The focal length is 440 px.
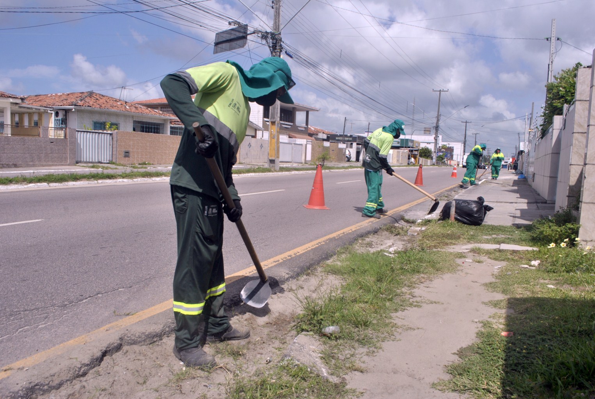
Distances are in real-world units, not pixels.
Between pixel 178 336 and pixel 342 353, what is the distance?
109 centimetres

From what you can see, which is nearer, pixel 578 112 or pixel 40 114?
pixel 578 112

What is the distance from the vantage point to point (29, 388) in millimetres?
2332

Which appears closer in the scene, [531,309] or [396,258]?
[531,309]

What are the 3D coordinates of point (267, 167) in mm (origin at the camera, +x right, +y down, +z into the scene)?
(-1551, -1642, 22953)

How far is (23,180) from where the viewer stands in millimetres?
11406

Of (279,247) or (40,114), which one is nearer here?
(279,247)

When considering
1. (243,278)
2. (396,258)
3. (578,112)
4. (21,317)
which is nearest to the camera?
(21,317)

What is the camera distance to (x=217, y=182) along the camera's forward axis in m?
2.64

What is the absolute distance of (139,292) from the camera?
3904 mm

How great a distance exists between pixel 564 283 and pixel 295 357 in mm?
2952

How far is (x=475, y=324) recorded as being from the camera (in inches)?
136

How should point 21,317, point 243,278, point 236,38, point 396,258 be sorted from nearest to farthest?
point 21,317, point 243,278, point 396,258, point 236,38

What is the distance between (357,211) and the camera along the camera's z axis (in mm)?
9320

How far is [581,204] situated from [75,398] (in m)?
5.47

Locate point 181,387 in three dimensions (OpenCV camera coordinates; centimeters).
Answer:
(-66, 106, 251)

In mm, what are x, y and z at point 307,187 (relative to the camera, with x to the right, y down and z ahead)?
(316, -371, 13852)

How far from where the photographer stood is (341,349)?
10.00 feet

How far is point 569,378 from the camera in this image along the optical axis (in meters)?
2.37

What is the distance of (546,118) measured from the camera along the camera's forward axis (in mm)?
13922

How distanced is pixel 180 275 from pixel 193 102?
3.45 ft

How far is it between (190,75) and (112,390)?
5.85ft

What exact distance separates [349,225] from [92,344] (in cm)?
535
